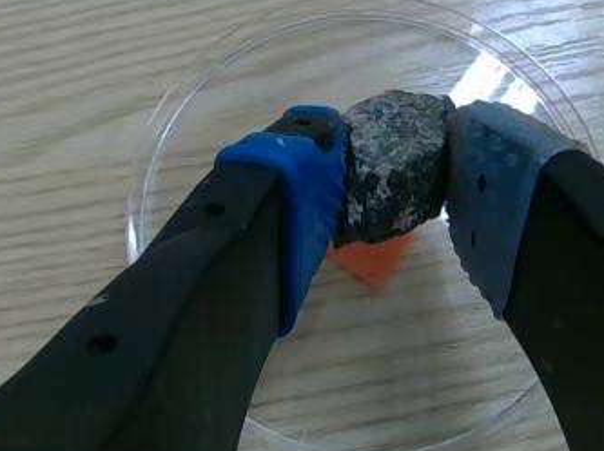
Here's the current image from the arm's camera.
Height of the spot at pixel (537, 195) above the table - 3.3cm
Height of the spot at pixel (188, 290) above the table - 5.2cm
